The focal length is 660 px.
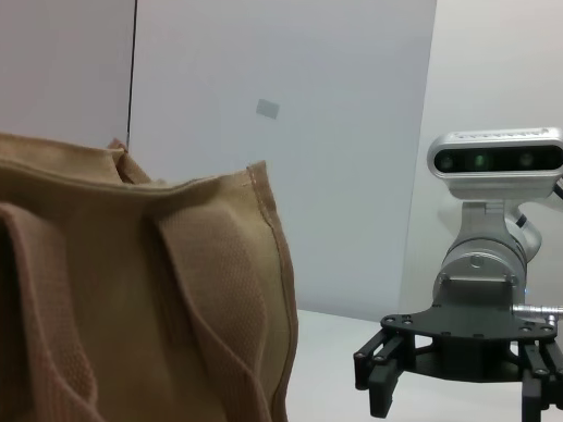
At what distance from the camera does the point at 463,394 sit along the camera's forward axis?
2.100 feet

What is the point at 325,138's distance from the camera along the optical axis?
0.93 meters

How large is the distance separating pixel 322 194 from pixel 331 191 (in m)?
0.01

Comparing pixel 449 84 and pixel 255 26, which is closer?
pixel 255 26

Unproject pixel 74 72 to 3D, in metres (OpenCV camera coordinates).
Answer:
(-0.256, -0.172, 0.831)

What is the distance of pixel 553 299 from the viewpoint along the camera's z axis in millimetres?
2241

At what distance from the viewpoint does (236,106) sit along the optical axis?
37.39 inches

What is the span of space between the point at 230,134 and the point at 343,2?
0.24 metres

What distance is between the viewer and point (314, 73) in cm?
92.3

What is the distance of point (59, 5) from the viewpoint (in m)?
0.78

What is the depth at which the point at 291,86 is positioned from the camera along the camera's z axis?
931mm

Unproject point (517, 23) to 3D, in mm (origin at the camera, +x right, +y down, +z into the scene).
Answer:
(749, -596, 2134)

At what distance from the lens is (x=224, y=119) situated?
95.5 centimetres

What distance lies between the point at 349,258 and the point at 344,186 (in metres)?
0.10

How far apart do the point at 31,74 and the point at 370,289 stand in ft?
1.72

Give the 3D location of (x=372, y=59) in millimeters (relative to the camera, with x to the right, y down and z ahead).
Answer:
(124, -206, 906)

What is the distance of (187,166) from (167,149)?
0.132 feet

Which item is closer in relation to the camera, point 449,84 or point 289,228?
point 289,228

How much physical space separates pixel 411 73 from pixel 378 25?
78mm

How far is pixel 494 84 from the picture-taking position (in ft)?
7.11
